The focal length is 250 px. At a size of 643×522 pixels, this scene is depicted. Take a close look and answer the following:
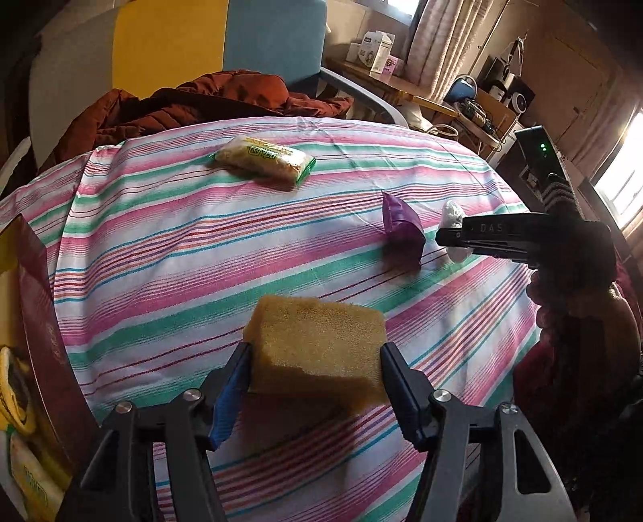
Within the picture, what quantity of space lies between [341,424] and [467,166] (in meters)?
0.59

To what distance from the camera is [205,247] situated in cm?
18.2

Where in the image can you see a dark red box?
(36, 300)

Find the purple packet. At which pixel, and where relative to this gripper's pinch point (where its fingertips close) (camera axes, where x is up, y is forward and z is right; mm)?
(401, 225), offset (83, 74, 75)

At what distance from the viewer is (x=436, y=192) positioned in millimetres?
329

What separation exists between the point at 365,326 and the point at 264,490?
0.11 metres

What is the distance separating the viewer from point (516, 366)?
0.611 feet

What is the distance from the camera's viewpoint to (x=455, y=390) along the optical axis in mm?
164

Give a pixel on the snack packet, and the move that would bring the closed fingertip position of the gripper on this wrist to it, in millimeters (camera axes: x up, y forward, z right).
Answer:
(263, 161), offset (161, 104, -55)

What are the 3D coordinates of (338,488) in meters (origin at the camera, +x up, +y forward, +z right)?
(-0.126, 0.110, 0.014)

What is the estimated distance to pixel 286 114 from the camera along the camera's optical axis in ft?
1.28

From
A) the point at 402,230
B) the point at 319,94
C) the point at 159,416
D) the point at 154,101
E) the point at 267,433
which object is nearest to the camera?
the point at 159,416

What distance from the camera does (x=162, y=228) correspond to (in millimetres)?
179

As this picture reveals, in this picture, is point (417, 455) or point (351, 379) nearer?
point (351, 379)

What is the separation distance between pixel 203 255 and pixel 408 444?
0.20 m

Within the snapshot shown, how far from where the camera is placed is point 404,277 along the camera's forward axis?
0.711 ft

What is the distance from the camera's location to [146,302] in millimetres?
143

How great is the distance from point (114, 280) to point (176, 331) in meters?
0.07

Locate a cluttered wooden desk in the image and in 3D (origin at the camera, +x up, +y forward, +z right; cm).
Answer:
(422, 92), at (105.9, 99.0, 59.5)

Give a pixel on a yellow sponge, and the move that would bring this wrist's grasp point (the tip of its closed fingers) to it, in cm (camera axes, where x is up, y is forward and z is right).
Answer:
[318,334], offset (1.1, -2.0, 0.1)

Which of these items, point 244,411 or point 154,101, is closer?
point 244,411

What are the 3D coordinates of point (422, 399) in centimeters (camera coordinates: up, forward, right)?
(-4.0, 7.1, 3.6)

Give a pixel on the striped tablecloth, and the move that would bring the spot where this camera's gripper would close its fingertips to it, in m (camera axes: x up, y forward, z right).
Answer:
(160, 261), offset (0.049, 0.032, -0.119)
